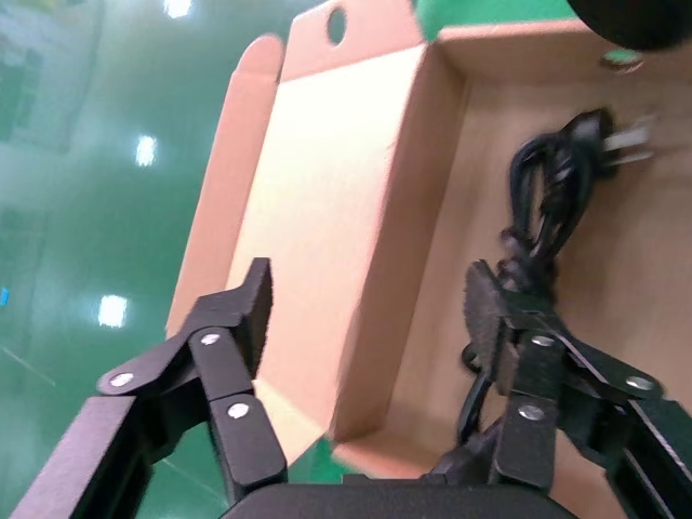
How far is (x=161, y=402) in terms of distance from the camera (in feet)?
0.338

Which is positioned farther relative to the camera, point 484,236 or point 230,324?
point 484,236

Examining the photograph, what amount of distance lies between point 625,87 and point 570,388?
175 millimetres

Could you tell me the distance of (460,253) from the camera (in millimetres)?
255

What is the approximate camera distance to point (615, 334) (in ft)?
0.699

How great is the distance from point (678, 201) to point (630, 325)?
58 millimetres

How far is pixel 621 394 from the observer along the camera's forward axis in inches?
4.02

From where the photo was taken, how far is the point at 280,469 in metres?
0.079

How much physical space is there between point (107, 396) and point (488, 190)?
0.209 m

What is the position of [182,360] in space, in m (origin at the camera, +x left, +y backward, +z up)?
(0.040, -0.114, -0.025)

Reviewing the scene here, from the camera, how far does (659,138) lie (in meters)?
0.213

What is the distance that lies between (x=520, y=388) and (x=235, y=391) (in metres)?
0.062

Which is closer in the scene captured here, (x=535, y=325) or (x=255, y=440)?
(x=255, y=440)

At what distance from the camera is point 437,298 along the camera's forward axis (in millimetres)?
260

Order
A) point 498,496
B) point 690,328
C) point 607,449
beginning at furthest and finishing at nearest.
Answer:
point 690,328
point 607,449
point 498,496

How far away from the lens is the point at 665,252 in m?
0.207

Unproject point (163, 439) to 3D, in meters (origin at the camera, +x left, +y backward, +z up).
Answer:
(0.043, -0.108, -0.042)

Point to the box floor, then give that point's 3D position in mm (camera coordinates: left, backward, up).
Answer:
[687, 270], at (-147, -202, -5)
